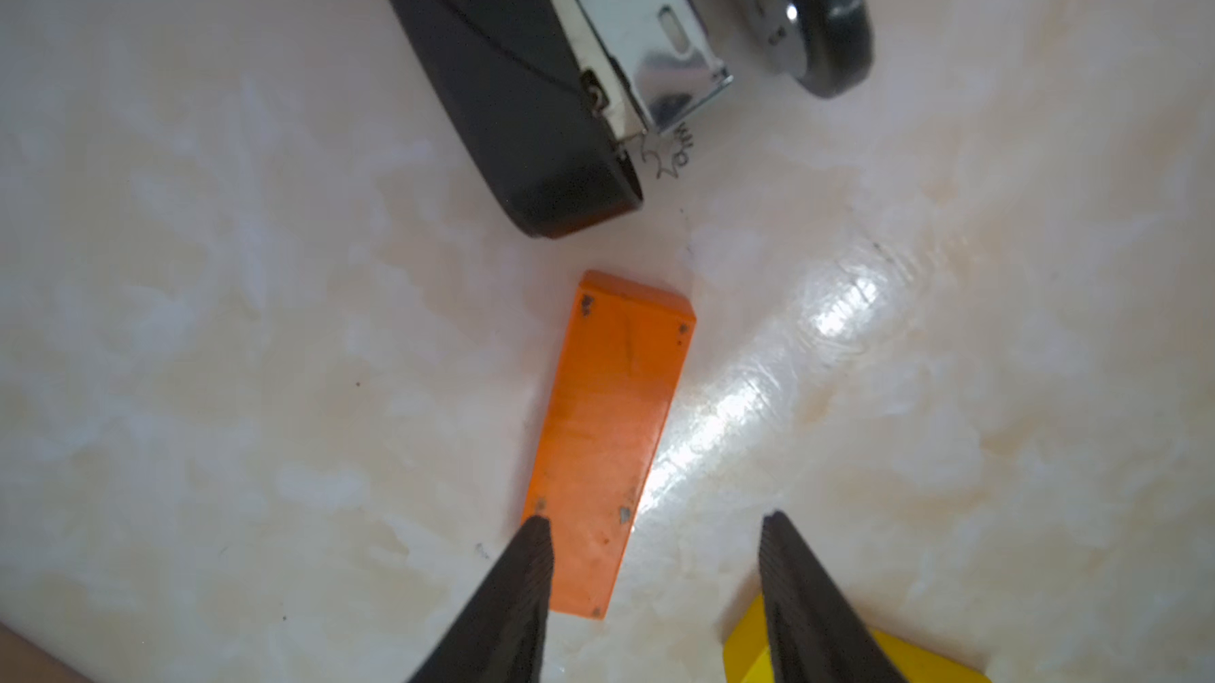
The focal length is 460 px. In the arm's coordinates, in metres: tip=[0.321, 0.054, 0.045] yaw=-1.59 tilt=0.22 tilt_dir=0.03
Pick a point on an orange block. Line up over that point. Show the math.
Orange block: at (616, 430)
Where the gripper would land: (651, 474)
Error right in the picture ≈ -0.008 m
Error up in the picture ≈ 0.012 m
Picture right, in the arm's axes = (cos(yaw), sin(yaw)) = (cos(-1.59), sin(-1.59)) = (-0.019, -1.000)
Picture up, in the arm's axes = (-sin(yaw), cos(yaw)) = (1.000, -0.019)
Move = error right · picture right + error up · picture up = -0.008 · (-0.019, -1.000) + 0.012 · (1.000, -0.019) = (0.012, 0.008) m
Goal = tip + move = (0.321, 0.054) + (0.012, 0.008) = (0.333, 0.062) m
Distance to move = √(0.012² + 0.008²) = 0.014 m
Lined up to begin with (within 0.02 m)? 0.014 < 0.02, so yes
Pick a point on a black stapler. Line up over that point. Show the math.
Black stapler: at (509, 56)
Where the gripper would land: (651, 474)
Error right in the picture ≈ -0.025 m
Error up in the picture ≈ 0.089 m
Picture right, in the arm's axes = (cos(yaw), sin(yaw)) = (cos(-1.59), sin(-1.59)) = (-0.019, -1.000)
Picture up, in the arm's axes = (-sin(yaw), cos(yaw)) = (1.000, -0.019)
Move = error right · picture right + error up · picture up = -0.025 · (-0.019, -1.000) + 0.089 · (1.000, -0.019) = (0.089, 0.023) m
Goal = tip + move = (0.321, 0.054) + (0.089, 0.023) = (0.410, 0.077) m
Distance to move = √(0.089² + 0.023²) = 0.092 m
Lined up to begin with (within 0.02 m)? 0.092 ≥ 0.02, so no
